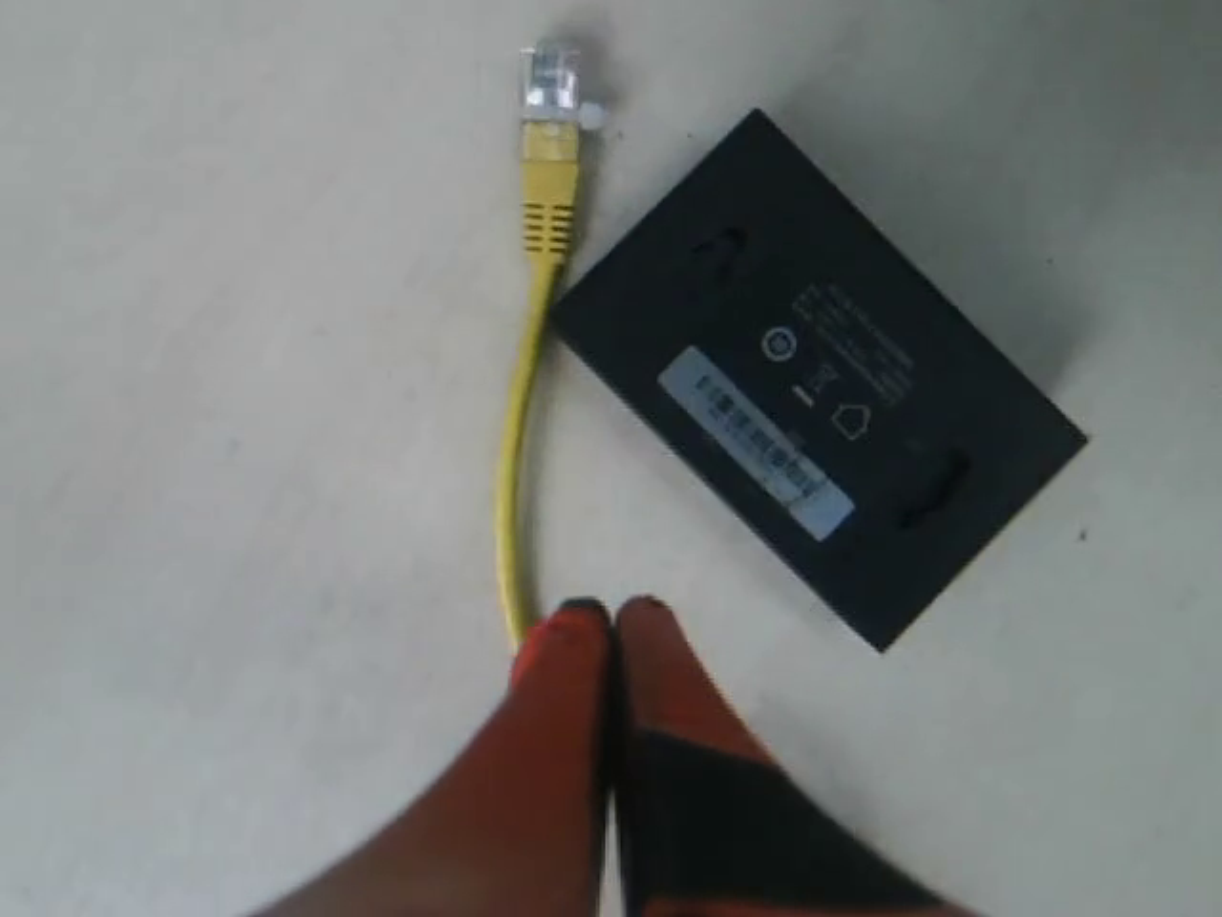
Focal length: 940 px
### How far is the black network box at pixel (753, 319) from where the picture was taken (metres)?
0.16 m

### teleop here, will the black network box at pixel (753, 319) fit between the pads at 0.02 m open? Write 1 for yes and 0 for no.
0

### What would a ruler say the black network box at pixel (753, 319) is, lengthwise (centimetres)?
8 cm

